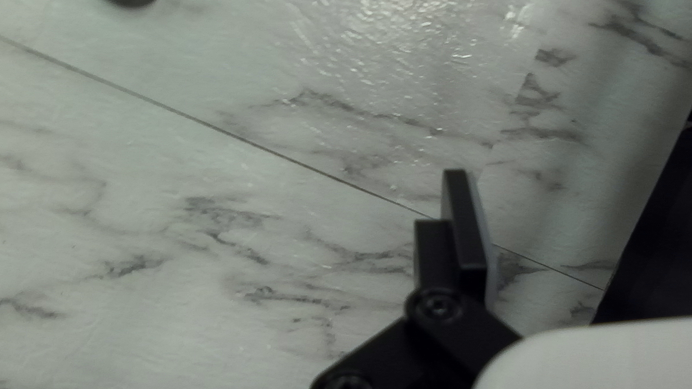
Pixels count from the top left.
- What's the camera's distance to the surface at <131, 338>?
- Approximately 36.7cm.
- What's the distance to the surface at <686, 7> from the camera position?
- 44.5cm or so.
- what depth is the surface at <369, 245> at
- Its depth is about 40.5cm.
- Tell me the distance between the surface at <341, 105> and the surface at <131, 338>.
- Somewhere around 18.9cm.
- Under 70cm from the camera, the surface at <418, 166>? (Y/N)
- Y
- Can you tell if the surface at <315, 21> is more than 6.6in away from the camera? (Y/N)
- Y
